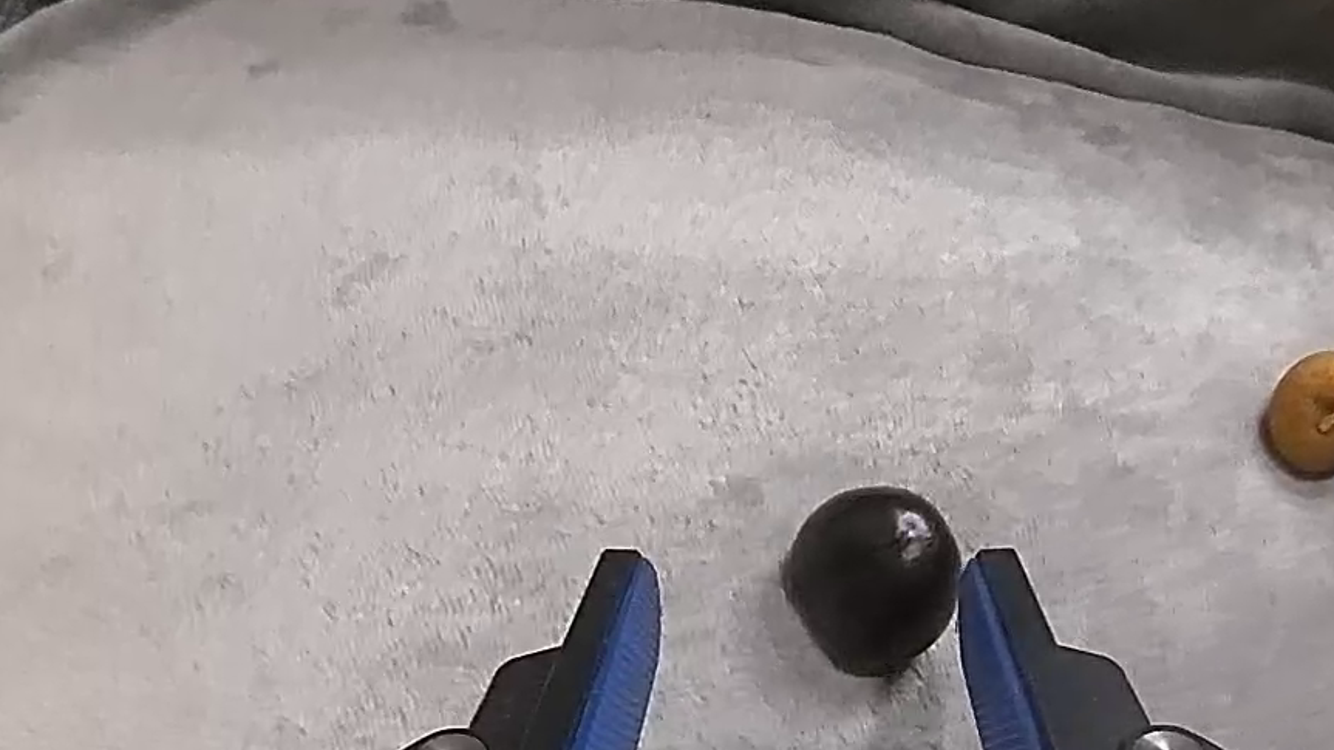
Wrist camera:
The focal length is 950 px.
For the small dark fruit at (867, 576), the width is 0.026m.
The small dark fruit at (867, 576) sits 0.134m from the camera.
